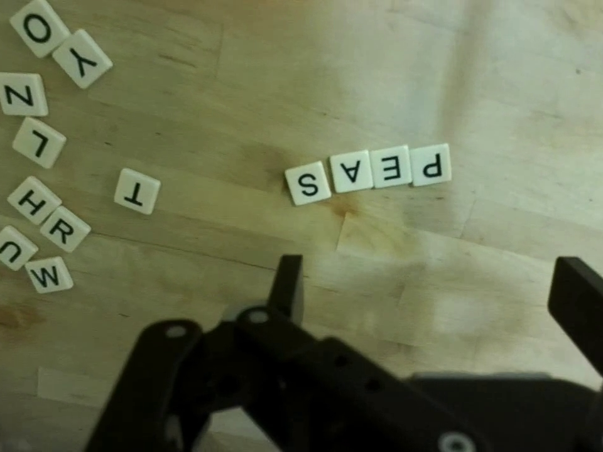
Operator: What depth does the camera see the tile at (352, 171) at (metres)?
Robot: 0.221 m.
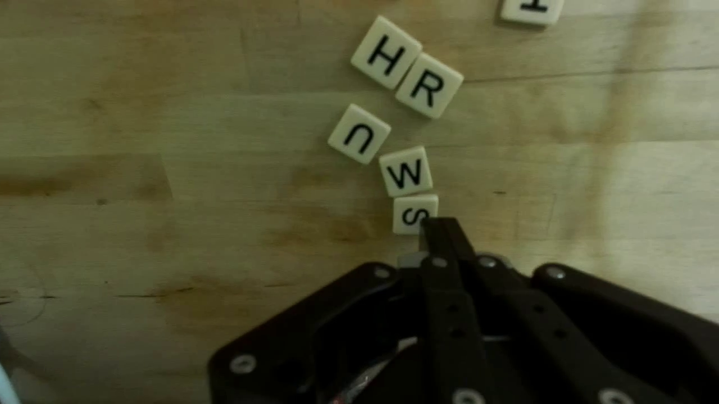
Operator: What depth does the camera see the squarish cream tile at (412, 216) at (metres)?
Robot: 0.178 m.
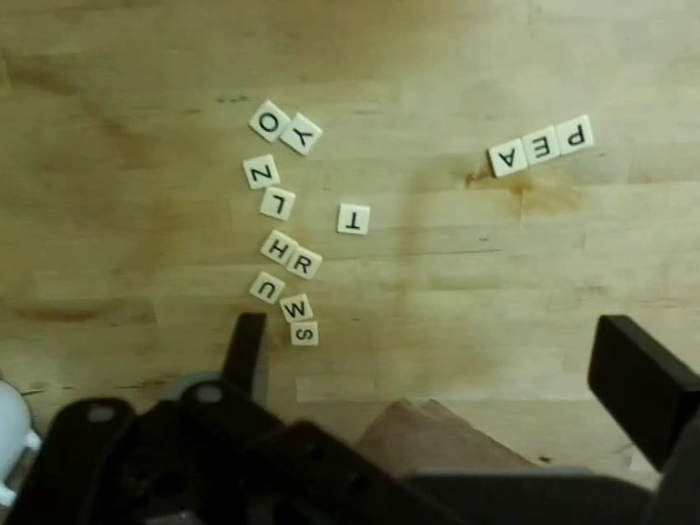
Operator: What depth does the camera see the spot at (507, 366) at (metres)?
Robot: 0.432 m.
